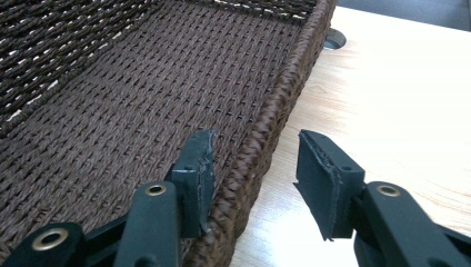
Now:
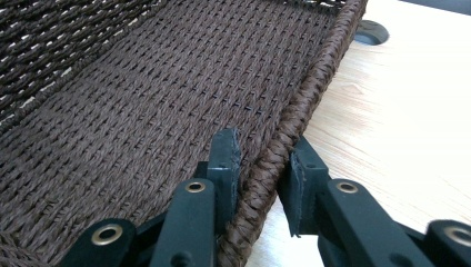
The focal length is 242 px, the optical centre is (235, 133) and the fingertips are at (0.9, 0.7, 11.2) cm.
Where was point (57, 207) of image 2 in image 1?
[49, 214]
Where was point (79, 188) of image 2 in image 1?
[71, 195]
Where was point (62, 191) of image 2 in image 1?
[54, 199]
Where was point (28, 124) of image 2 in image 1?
[16, 136]
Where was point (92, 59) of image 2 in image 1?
[78, 72]
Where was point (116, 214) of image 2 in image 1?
[108, 217]
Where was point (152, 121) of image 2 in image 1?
[140, 129]
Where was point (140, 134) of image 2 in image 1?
[129, 141]
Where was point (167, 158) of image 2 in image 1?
[155, 163]
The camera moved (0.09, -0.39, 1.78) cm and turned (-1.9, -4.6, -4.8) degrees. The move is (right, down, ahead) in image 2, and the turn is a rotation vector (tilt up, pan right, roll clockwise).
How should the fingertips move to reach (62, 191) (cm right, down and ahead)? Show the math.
Same point in image 1: (54, 199)
Lens distortion: small
With the camera's turn undone = (54, 199) rotated by (1.9, 4.6, 4.8) degrees = (80, 174)
Parallax in x = 80 - 62 = 18 px
Pixels from centre = 80 - 235 = -155 px
Depth = (focal length * move right - pixels from centre * move ahead) / parallax = (242 * 0.09 - (-155) * 1.78) / 18 = (21.78 - (-275.9)) / 18 = 297.68 / 18 = 16.5 cm
Right of the camera = (x - centre x) * depth / focal length = (62 - 235) * 16.5 / 242 = -11.8 cm
Down from the camera = (y - centre y) * depth / focal length = (191 - 133) * 16.5 / 242 = 4.0 cm
From the fingertips = (right, down, depth) - fingertips = (-11.8, 4.0, 16.5) - (0.9, 0.7, 11.2) = (-12.7, 3.3, 5.3) cm
Between the fingers? no
